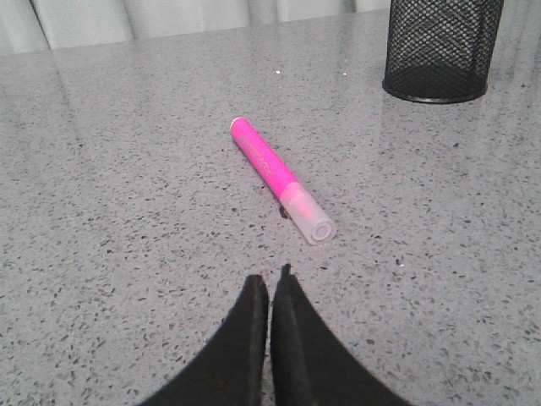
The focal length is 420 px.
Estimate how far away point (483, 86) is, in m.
0.324
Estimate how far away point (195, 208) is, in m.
0.236
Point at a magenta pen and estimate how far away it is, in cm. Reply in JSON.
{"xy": [305, 211], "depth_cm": 20.8}
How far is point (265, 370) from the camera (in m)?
0.094
